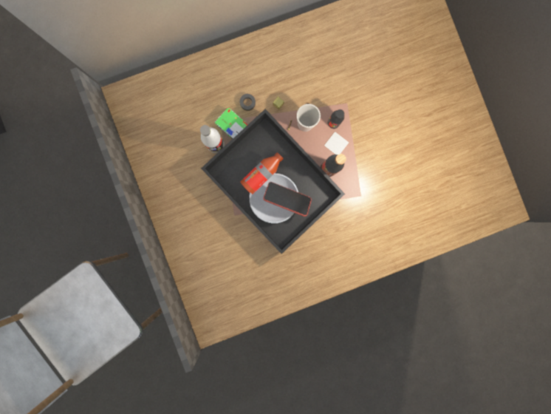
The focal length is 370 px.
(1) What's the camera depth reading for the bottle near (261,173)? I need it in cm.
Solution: 121cm
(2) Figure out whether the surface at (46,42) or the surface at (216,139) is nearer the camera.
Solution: the surface at (216,139)
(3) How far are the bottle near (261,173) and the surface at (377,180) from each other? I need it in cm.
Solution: 44cm
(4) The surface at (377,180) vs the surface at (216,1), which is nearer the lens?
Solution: the surface at (216,1)
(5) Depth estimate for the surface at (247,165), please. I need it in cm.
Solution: 132cm
